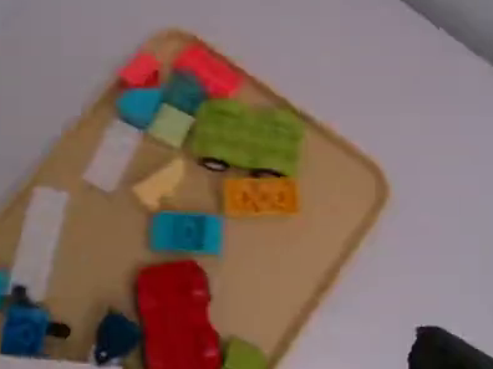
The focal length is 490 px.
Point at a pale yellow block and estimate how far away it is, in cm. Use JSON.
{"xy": [157, 186], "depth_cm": 40.9}
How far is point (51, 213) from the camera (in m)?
0.43
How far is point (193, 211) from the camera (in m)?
0.43
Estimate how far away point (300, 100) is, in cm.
46.9
